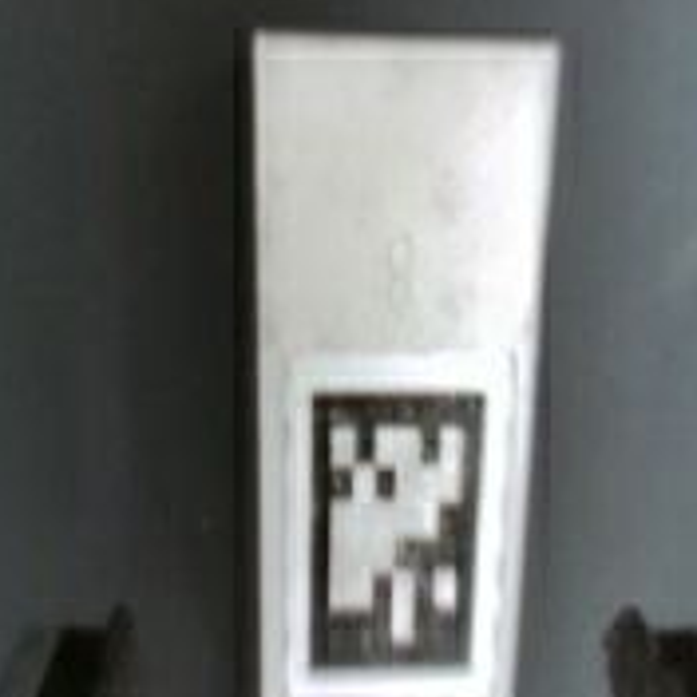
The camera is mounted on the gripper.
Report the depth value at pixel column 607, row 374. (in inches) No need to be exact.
The depth is 5 inches.
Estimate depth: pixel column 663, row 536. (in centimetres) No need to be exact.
Its depth is about 12 centimetres.
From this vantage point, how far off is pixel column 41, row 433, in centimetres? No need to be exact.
Approximately 11 centimetres.
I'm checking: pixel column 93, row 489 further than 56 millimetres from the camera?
yes
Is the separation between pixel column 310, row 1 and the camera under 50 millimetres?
no
